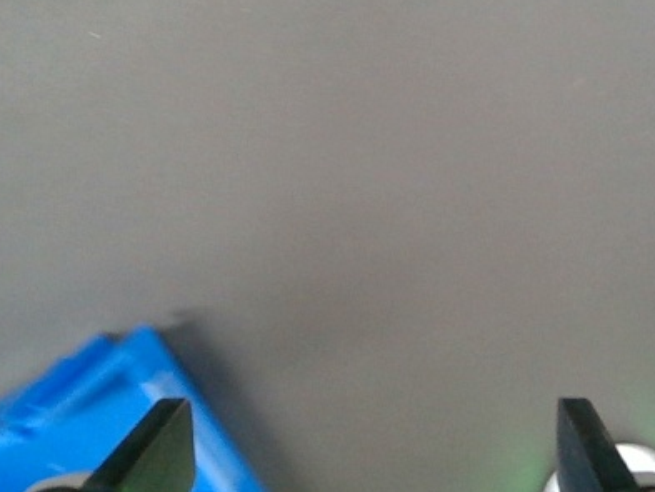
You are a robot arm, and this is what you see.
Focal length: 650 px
Judging from the image, how far is the spot at pixel (410, 391) from the spot at pixel (362, 366) (mm)? Roughly is fine. 64
The spot at pixel (345, 172) vs the spot at pixel (410, 391), which is nearer the lens? spot at pixel (345, 172)
Quick one: depth of the spot at pixel (362, 366) (mm)? Roughly is fine. 724
If I drew a straight line from the spot at pixel (144, 329) to the spot at pixel (364, 367), how long would it be (mm)? Roughly is fine. 234
Estimate the distance from the camera to the spot at pixel (252, 182). Answer in mm. Roughly is fine. 649
Camera-to-spot at pixel (364, 367) range (mm)? Roughly is fine. 725
camera to the spot at pixel (144, 329) distance pls
Answer in mm. Roughly is fine. 686
The spot at pixel (14, 394) is how far from the camera (mm)? Roughly is fine. 758
